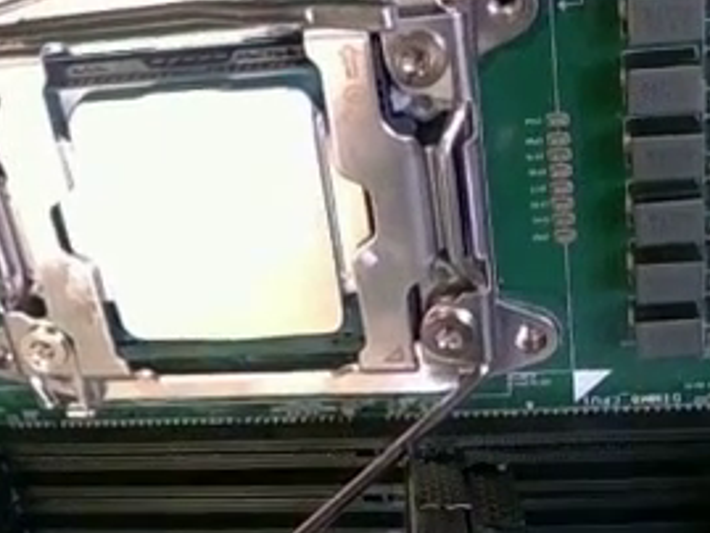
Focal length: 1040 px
How far back from the lens is the cpu seen at column 201, row 217? In centimeters, please. Round it. Say it as you would aloud.
=> Sixteen centimetres
How far back from the lens is pixel column 278, row 180? In centimeters, please. Round it. Say it as you would aloud.
=> Sixteen centimetres
How far back from the lens is pixel column 19, row 64? In centimeters, please. Round it. Say it as you would aloud.
=> Fifteen centimetres
How far back from the lens is pixel column 484, row 291? In centimeters, please. Round it. Say it as you would aloud.
=> Sixteen centimetres
How far back from the lens is pixel column 444, row 349? In centimeters, please. Round it. Say it as you would aloud.
=> Seventeen centimetres
How far back from the lens is pixel column 349, row 88? In centimeters, please. Round it. Say it as you would aloud.
=> Fifteen centimetres
